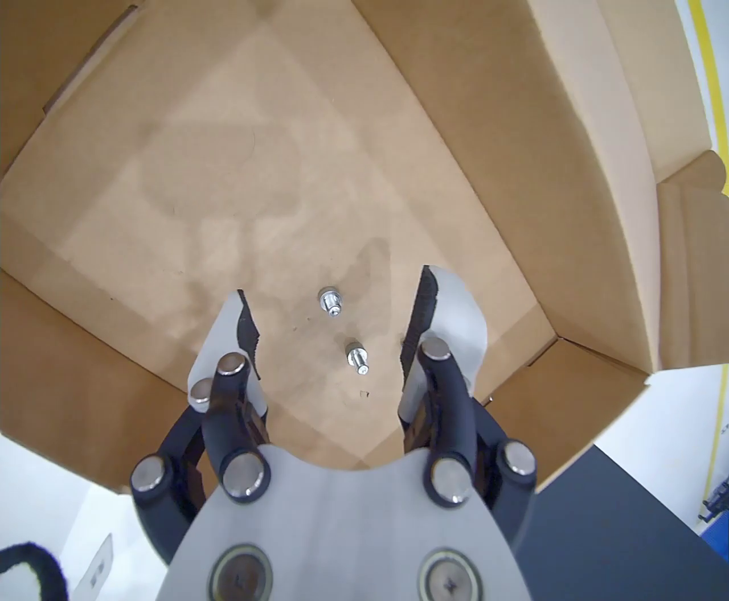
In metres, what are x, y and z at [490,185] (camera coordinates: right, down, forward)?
(0.077, -0.058, 0.143)

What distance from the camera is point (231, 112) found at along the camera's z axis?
12.1 cm

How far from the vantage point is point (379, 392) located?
191 millimetres

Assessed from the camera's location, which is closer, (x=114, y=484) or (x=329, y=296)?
(x=114, y=484)

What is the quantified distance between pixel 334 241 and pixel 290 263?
2.7 centimetres

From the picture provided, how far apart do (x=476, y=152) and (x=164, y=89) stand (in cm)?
14.5

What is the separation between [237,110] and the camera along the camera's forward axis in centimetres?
12.2

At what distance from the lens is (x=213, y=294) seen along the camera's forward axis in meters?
0.146

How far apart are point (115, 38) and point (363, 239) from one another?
13.7 centimetres

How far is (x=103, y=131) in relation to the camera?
0.113 meters

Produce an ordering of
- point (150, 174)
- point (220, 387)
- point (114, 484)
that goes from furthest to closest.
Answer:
point (150, 174), point (114, 484), point (220, 387)

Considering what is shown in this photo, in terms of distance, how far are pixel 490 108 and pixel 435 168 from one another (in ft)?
0.136

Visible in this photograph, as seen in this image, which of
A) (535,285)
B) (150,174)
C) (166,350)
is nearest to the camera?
(150,174)

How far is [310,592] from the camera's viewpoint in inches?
1.68

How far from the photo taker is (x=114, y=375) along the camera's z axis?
0.433 ft

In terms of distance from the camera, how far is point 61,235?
0.397 ft

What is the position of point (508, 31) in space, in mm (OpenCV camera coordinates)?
(53, -86, 81)

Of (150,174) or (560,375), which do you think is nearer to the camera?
(150,174)

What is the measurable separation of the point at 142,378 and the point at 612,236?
23.6 centimetres

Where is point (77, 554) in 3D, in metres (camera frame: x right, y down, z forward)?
(-0.211, 0.206, 0.191)

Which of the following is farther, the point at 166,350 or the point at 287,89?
the point at 166,350

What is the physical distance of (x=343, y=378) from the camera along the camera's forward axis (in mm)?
181

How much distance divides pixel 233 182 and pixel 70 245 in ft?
0.261
